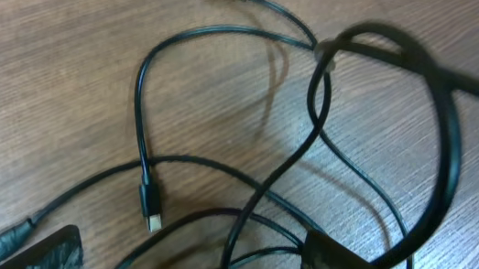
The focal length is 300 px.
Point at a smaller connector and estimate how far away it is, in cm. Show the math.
Position in the image: (147, 188)
Edges: (148, 181), (154, 232)
Size in pixels = sqrt((154 - 148)**2 + (232 - 181)**2) = 51 px
Physical size ~ 2.5 cm
Distance from the camera = focal length * physical size / size in pixels = 300 * 2.5 / 51 = 14.7 cm
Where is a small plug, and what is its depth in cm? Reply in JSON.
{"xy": [7, 242], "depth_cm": 12.7}
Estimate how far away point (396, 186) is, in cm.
18.8
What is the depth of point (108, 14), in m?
0.16
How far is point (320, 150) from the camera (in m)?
0.18
